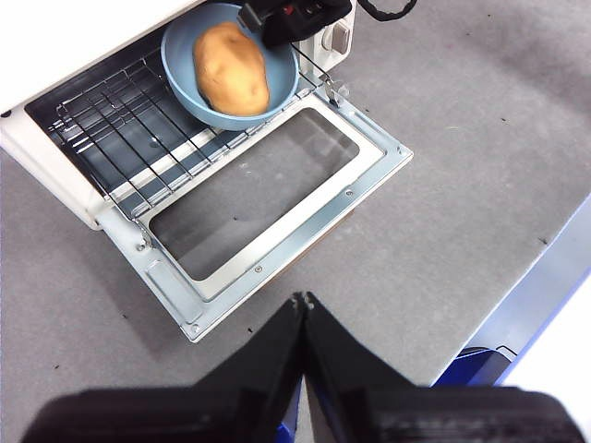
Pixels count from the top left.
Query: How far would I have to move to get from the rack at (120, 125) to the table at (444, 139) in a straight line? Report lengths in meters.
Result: 0.380 meters.
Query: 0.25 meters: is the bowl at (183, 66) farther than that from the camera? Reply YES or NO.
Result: YES.
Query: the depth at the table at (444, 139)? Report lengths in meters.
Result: 0.504 meters.
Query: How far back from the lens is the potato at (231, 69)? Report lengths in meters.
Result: 0.389 meters.
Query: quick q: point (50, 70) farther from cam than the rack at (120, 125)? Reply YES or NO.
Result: NO.
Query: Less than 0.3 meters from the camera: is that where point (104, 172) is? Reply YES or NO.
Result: NO.
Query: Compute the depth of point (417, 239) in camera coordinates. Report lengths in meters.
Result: 0.448 meters.
